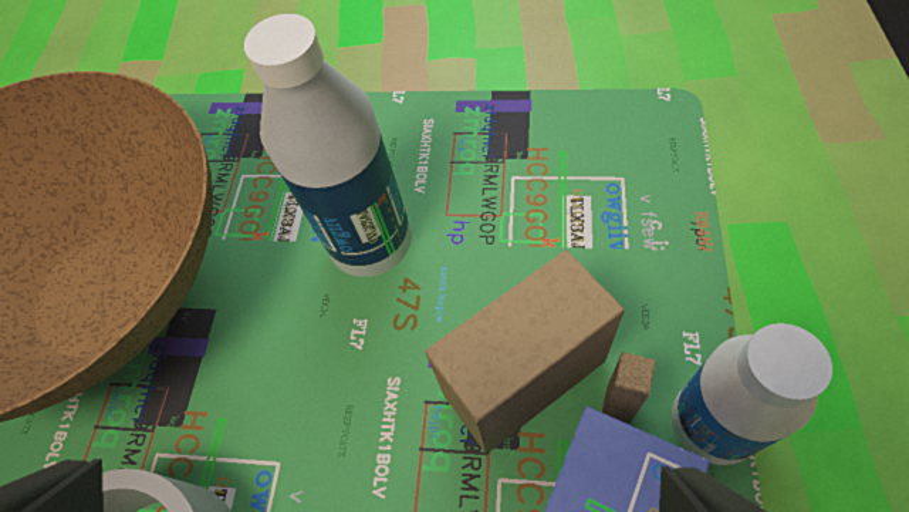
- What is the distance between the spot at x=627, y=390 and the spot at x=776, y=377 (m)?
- 0.066 m
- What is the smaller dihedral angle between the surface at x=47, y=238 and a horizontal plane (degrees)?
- 42°
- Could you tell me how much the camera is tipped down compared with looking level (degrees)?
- 61°
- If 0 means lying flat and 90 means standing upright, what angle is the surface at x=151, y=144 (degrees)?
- 53°
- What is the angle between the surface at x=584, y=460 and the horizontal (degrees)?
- 0°
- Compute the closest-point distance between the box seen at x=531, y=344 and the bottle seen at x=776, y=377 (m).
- 0.041 m
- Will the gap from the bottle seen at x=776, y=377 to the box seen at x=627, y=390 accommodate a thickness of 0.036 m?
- no
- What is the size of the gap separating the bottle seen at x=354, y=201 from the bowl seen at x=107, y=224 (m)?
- 0.039 m
